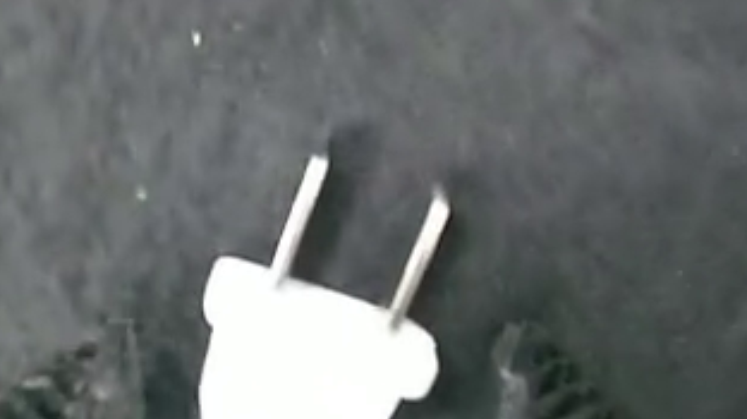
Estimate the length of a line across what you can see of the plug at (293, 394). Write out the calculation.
Actual size ≈ 2.1 cm
Edges: (200, 384), (398, 407)
Apparent size = √((398 − 200)² + (407 − 384)²) = 199 px
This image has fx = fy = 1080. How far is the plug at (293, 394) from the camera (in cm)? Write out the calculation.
Distance = focal length × actual size ÷ apparent size = 1080 × 2.1 ÷ 199 = 11.4 cm
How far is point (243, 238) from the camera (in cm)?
11.5
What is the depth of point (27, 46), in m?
0.110
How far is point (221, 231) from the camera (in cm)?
11.5
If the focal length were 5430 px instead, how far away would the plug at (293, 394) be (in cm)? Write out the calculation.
Distance = focal length × actual size ÷ apparent size = 5430 × 2.1 ÷ 199 = 57.3 cm
